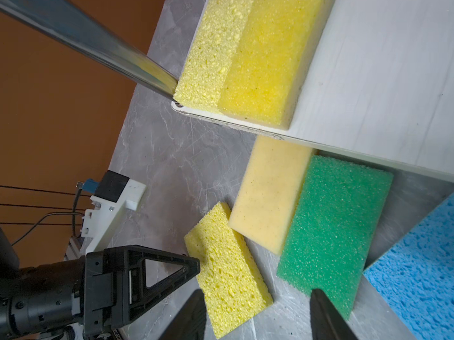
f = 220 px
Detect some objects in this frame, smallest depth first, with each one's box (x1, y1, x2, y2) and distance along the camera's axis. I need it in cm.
- green sponge: [277, 156, 392, 320], 18.7 cm
- yellow sponge: [229, 136, 314, 255], 22.8 cm
- yellow sponge: [184, 202, 273, 339], 23.6 cm

